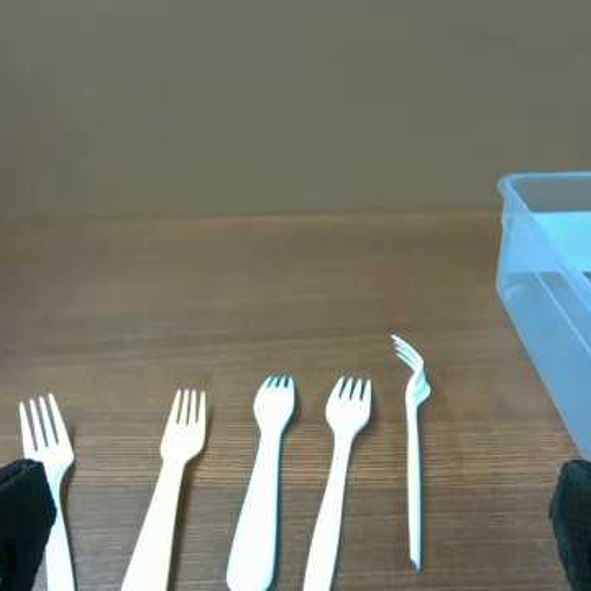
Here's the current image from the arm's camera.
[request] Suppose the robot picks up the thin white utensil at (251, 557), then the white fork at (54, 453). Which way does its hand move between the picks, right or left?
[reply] left
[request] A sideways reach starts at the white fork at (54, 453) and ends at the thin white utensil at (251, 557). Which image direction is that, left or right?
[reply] right
